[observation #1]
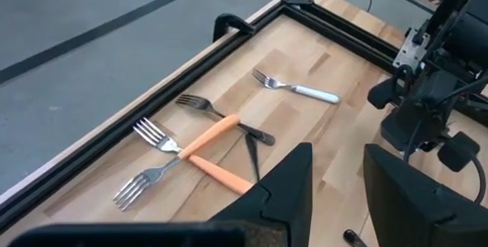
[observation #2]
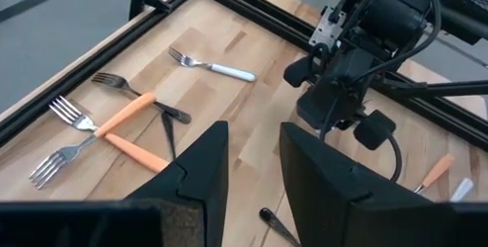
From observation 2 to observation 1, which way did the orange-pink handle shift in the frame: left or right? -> Right
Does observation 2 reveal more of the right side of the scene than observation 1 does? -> Yes
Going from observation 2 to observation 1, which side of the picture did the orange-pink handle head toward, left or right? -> Right
